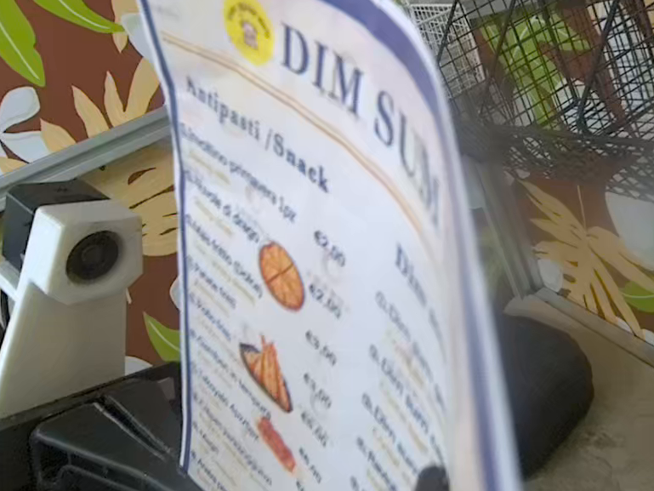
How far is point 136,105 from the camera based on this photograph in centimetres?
68.7

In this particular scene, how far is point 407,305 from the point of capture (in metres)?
0.102

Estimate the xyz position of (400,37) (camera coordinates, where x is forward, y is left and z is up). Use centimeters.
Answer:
(8.6, -1.2, 3.0)

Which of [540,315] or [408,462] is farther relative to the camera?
[540,315]

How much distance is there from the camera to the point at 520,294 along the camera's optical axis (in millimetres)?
830

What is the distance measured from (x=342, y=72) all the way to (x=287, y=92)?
18 mm

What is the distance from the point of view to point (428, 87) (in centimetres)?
8.3

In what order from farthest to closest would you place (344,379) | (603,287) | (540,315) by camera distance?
(540,315), (603,287), (344,379)

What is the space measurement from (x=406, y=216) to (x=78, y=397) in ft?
0.696

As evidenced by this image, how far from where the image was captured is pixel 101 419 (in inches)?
9.67

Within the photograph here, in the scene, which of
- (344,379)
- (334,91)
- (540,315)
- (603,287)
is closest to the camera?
(334,91)

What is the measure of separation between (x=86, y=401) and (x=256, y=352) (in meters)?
0.123

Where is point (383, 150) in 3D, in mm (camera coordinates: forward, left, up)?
(97, -10, 15)

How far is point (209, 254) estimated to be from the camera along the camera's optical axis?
165 millimetres

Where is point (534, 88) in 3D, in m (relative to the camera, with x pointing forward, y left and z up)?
(0.576, -0.224, 0.157)

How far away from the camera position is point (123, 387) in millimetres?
264

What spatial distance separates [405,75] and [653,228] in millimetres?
529

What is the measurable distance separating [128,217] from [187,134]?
10.3cm

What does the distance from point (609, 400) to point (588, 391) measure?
2.9 cm

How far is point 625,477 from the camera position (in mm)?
477

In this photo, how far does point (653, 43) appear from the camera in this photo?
392 millimetres

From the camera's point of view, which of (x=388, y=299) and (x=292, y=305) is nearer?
(x=388, y=299)

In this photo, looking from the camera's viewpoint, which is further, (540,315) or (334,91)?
(540,315)
